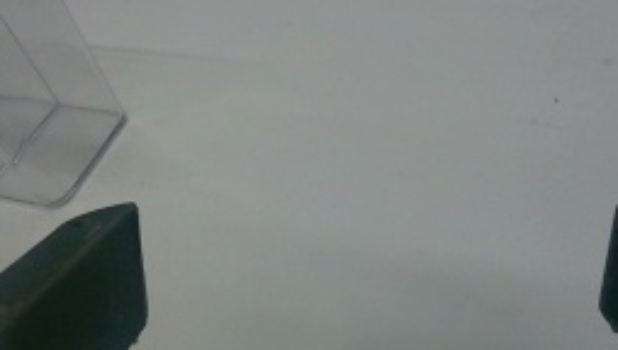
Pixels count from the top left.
<question>Give the depth of the surface at [560, 42] relative to the camera. (in cm)</question>
<answer>25.1</answer>
<question>Which is closer to where the photo was taken from, the surface at [254, 317] or the surface at [444, 142]?</question>
<answer>surface at [254, 317]</answer>
<question>Does the camera see the surface at [560, 236] from a shorter distance than the surface at [130, 81]? True or false?</question>
<answer>True</answer>
<question>Depth reading at the surface at [551, 6]? (in cm)</question>
<answer>27.0</answer>
